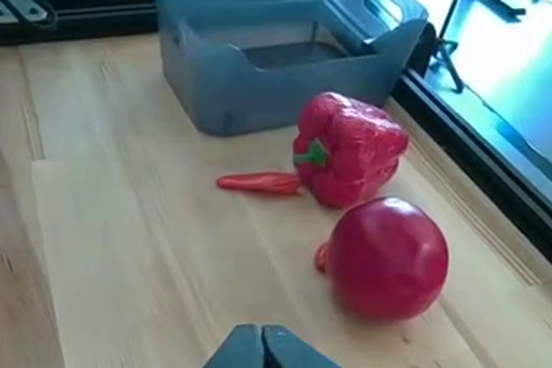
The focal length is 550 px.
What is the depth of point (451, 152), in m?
0.44
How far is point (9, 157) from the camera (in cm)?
39.6
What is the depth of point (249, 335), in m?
0.10
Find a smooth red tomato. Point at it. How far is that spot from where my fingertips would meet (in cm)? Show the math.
Where the fingertips would meet: pixel (269, 349), depth ≈ 10.9 cm
Smooth red tomato: pixel (387, 259), depth ≈ 28.9 cm
Forward = object depth - fingertip depth = 28.9 - 10.9 = 18.0 cm
Right of the fingertips ≈ 8.0 cm
Down from the fingertips ≈ -1.7 cm
Distance = √(forward² + right² + down²) = √(18.0² + 8.0² + (-1.7)²) = 19.8 cm
